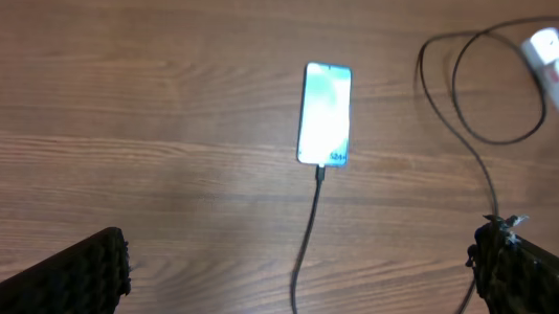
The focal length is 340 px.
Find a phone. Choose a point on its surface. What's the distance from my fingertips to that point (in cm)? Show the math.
Where the fingertips would meet: pixel (288, 246), depth ≈ 9.5 cm
Phone: pixel (325, 111), depth ≈ 52.4 cm
Forward = object depth − fingertip depth = 52.4 − 9.5 = 42.9 cm
Right of the fingertips ≈ 5.2 cm
Down from the fingertips ≈ -5.7 cm
Total distance = √(forward² + right² + down²) = √(42.9² + 5.2² + (-5.7)²) = 43.6 cm
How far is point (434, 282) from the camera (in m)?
0.510
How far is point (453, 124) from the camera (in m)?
0.566
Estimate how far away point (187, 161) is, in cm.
48.4
